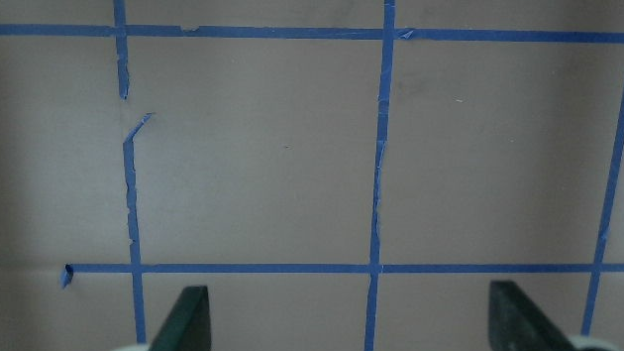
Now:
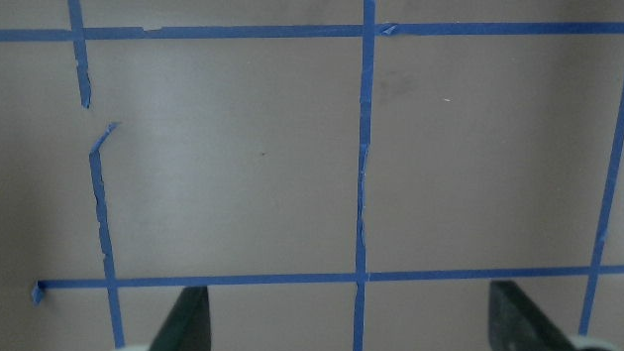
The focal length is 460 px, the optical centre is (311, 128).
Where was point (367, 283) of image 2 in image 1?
[381, 274]
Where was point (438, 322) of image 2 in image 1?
[446, 316]
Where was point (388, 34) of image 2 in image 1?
[406, 38]
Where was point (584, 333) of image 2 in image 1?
[587, 332]
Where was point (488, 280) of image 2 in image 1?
[492, 277]
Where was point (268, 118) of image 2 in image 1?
[293, 113]
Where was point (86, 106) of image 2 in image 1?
[124, 97]
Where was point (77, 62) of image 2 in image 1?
[118, 57]
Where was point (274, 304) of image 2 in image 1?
[291, 294]
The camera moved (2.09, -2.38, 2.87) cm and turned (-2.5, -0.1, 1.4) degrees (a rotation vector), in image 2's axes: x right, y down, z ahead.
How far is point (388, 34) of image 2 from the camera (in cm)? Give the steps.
Match in image 1: (406, 38)
Lens distortion: small
With the camera's turn undone = (406, 38) rotated by (2.5, 0.1, -1.4) degrees = (405, 15)
Shift in y = 15 − 34 = -19 px
Pixels from centre = 15 − 128 = -113 px
Depth = (focal length × move down − pixels from centre × move ahead) / shift = (460 × (-2.38) − (-113) × 2.87) / (-19) = (-1094.8 − (-324.31)) / (-19) = -770.49 / (-19) = 40.6 cm
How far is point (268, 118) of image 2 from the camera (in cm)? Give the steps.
Match in image 1: (293, 113)
Lens distortion: small
With the camera's turn undone = (293, 113) rotated by (2.5, 0.1, -1.4) degrees = (293, 93)
Shift in x = 293 − 268 = 25 px
Pixels from centre = 293 − 311 = -18 px
Depth = (focal length × move right − pixels from centre × move ahead) / shift = (460 × 2.09 − (-18) × 2.87) / 25 = (961.4 − (-51.66)) / 25 = 1013.06 / 25 = 40.5 cm
